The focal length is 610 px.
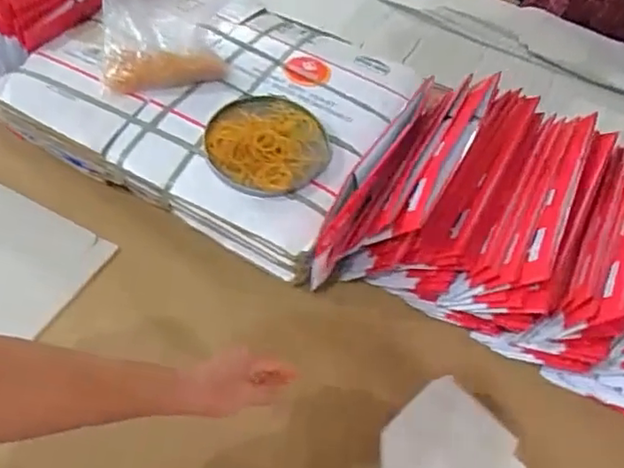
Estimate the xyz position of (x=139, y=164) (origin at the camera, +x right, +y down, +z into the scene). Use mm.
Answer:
(-226, -90, 804)

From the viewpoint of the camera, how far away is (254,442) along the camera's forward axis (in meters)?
0.69

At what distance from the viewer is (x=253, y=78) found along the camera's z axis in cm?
90.9

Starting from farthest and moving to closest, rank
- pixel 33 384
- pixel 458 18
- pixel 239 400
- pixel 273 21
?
pixel 458 18, pixel 273 21, pixel 239 400, pixel 33 384

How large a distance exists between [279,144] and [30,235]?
35.6 cm

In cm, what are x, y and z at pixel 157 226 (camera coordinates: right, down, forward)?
(-21.3, -1.0, 84.8)

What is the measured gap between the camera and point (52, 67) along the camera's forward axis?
34.57 inches

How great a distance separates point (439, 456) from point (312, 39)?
670mm

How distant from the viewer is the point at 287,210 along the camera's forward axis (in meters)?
0.78

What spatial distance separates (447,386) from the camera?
703 millimetres

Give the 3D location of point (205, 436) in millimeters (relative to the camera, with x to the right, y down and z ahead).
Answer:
(-119, 228, 694)

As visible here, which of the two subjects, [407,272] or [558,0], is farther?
[558,0]

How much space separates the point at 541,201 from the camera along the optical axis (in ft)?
2.58

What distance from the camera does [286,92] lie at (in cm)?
90.3

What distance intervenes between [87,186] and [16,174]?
0.351 ft

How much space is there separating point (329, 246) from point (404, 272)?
12.3 centimetres

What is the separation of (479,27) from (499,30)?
4.1cm

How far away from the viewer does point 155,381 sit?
55.7 centimetres

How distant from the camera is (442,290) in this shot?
0.78 metres

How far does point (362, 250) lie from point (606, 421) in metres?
0.40

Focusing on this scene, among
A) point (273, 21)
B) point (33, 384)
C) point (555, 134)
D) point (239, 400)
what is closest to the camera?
point (33, 384)

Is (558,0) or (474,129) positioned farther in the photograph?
(558,0)
